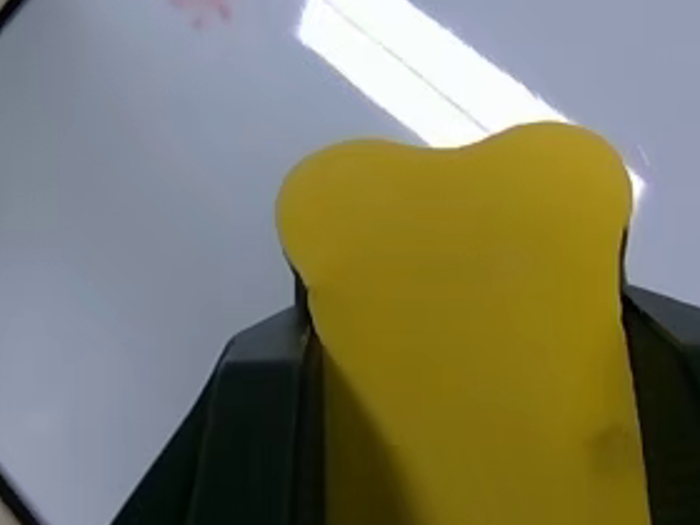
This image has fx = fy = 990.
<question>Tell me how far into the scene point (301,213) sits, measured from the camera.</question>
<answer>~4.0 in</answer>
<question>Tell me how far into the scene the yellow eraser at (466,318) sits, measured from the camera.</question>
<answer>~3.7 in</answer>
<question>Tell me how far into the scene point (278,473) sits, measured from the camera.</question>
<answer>~2.7 in</answer>
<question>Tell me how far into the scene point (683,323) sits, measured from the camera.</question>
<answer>~3.5 in</answer>
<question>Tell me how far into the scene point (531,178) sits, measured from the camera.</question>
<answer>~4.0 in</answer>
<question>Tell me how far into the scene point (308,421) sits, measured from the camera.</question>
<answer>~3.2 in</answer>
